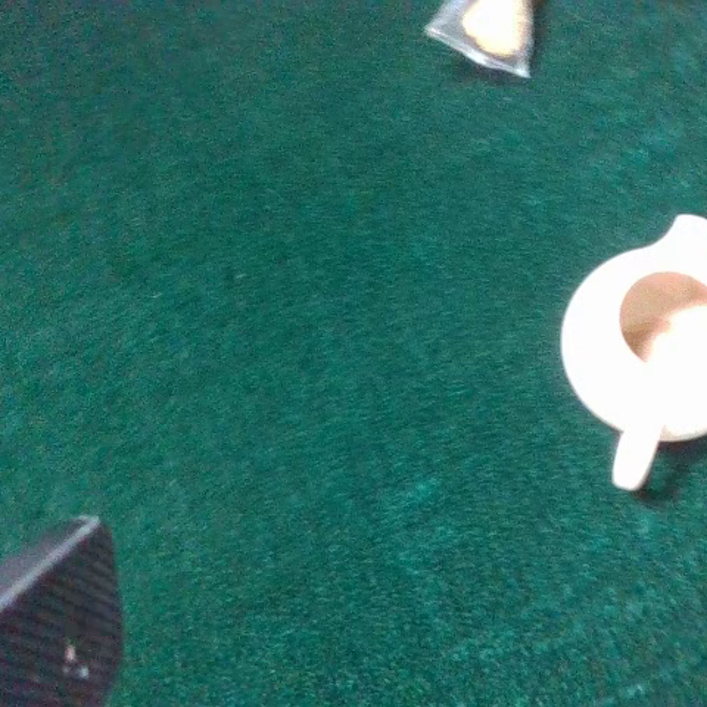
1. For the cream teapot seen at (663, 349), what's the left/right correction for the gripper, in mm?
Something like 102 mm to the right.
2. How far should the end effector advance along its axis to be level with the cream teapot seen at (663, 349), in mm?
298 mm along the approach axis.
